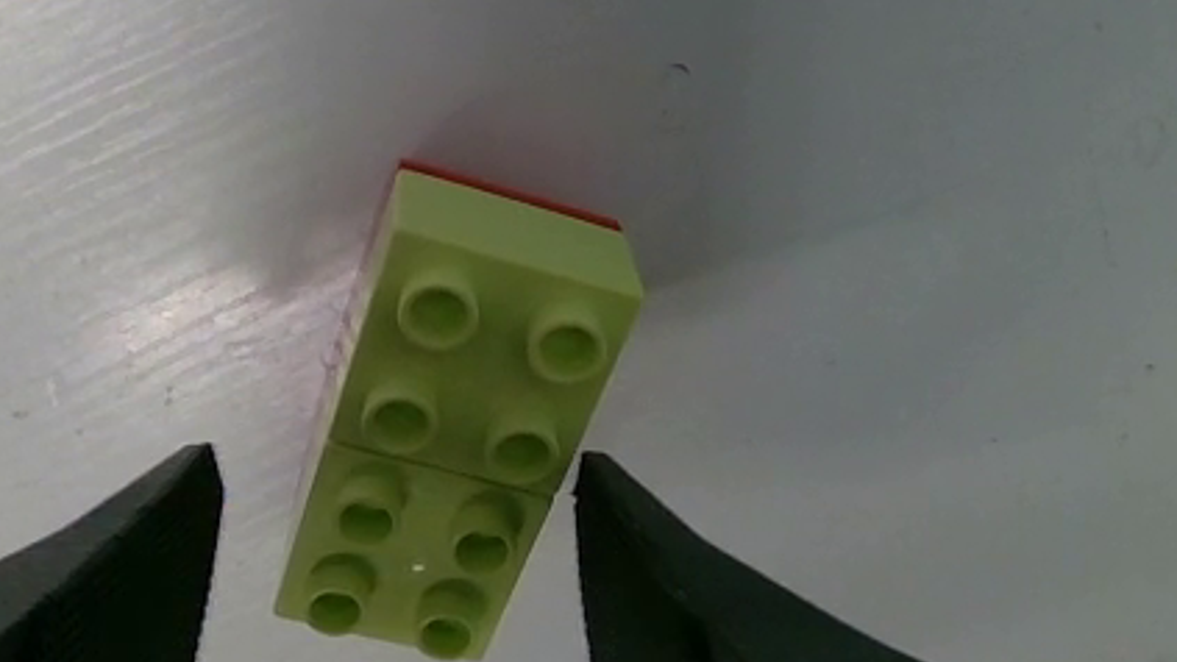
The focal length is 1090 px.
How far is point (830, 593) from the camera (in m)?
0.198
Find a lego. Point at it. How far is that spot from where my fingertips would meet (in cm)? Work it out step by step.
Where the fingertips would meet: pixel (392, 467), depth ≈ 14.9 cm
Lego: pixel (413, 552), depth ≈ 14.6 cm
Ahead = object depth - fingertip depth = 14.6 - 14.9 = -0.3 cm
Right of the fingertips ≈ 0.3 cm
Down from the fingertips ≈ 1.1 cm
Total distance = sqrt(ahead^2 + right^2 + down^2) = sqrt((-0.3)^2 + 0.3^2 + 1.1^2) = 1.2 cm
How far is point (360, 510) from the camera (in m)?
0.143
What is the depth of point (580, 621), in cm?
20.3
